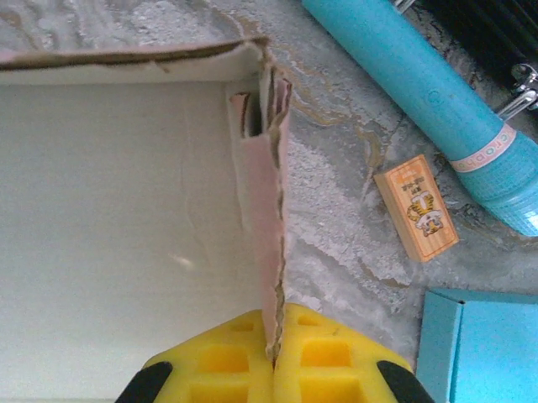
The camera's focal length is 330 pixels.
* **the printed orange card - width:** 3 cm.
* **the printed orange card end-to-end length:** 6 cm.
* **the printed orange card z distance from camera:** 20 cm.
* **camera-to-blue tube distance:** 18 cm.
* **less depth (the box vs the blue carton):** The box.
